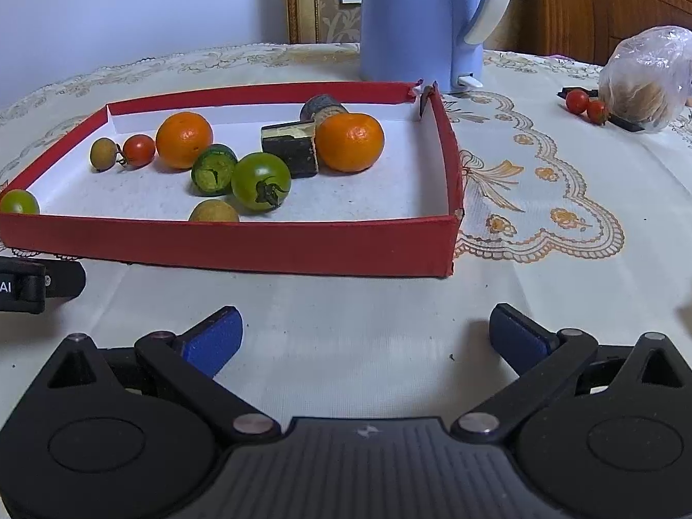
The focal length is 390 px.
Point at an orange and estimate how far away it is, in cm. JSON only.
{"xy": [349, 141], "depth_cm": 23.5}
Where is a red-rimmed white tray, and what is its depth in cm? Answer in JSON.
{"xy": [326, 234], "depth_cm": 15.8}
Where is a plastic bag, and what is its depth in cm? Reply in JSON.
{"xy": [646, 86], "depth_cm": 30.1}
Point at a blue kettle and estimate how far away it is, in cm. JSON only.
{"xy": [429, 14], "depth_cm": 34.7}
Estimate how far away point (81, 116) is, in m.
0.398
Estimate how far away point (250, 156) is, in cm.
21.0
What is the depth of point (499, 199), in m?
0.231
